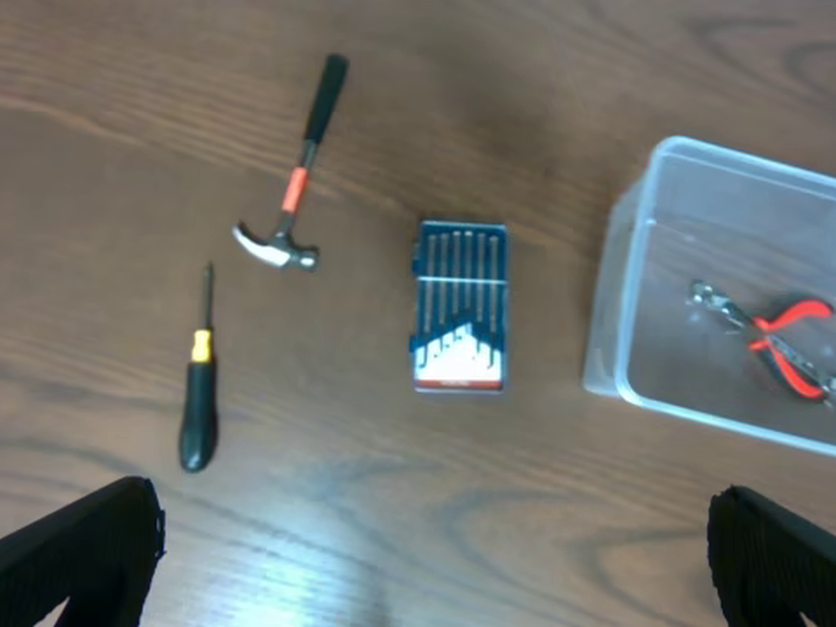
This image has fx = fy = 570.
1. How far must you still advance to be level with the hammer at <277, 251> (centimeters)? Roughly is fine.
33 centimeters.
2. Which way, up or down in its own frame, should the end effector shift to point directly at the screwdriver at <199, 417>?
Down.
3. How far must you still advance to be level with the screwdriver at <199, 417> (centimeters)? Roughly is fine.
25 centimeters.
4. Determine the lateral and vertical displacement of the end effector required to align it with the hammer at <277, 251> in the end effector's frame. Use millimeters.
121 millimeters left, 74 millimeters down.
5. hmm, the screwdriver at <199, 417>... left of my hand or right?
Left.
